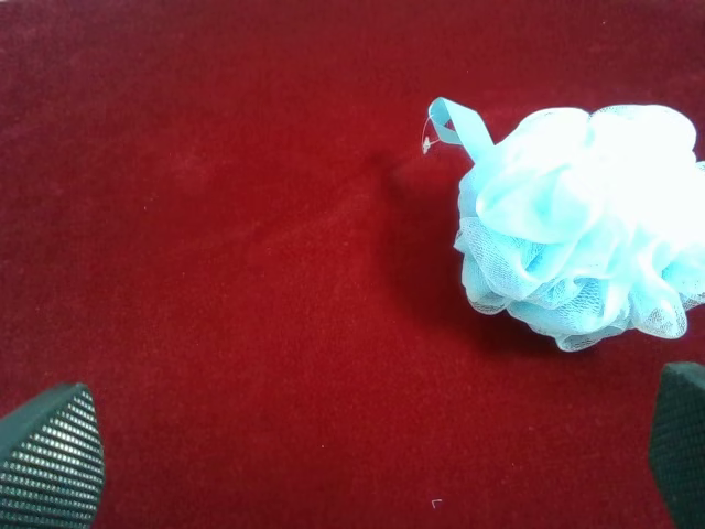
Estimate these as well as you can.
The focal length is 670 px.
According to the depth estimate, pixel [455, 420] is 14.6 inches from the camera.
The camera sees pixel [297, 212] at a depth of 17.8 inches.
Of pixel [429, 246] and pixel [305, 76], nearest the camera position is pixel [429, 246].
